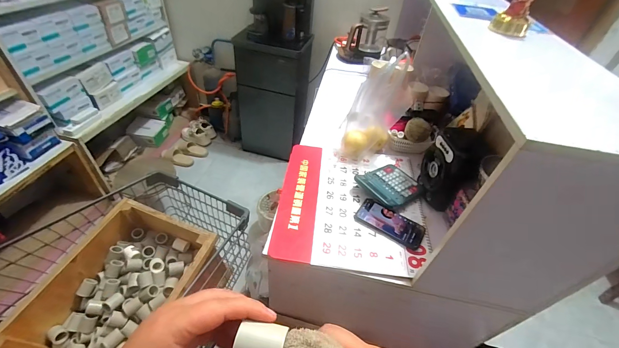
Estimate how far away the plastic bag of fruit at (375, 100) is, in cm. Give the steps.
Edge pixels: (406, 52), (353, 160)
Physical span across the line of sight: about 36.4 cm
Span in the image = sqrt((406 - 353)^2 + (160 - 52)^2) = 120 px
Focal length: about 280 px
Distance from the camera = focal length * physical span / span in the image = 280 * 36.4 / 120 = 84.9 cm
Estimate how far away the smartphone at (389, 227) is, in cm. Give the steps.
Edge pixels: (359, 207), (422, 241)
Physical span across the line of sight: about 18.3 cm
Span in the image = sqrt((422 - 359)^2 + (241 - 207)^2) = 72 px
Distance from the camera = focal length * physical span / span in the image = 280 * 18.3 / 72 = 71.2 cm
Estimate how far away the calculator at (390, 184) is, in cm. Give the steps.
Edge pixels: (354, 177), (419, 192)
Physical span across the line of sight: about 19.2 cm
Span in the image = sqrt((419 - 354)^2 + (192 - 177)^2) = 67 px
Distance from the camera = focal length * physical span / span in the image = 280 * 19.2 / 67 = 80.2 cm
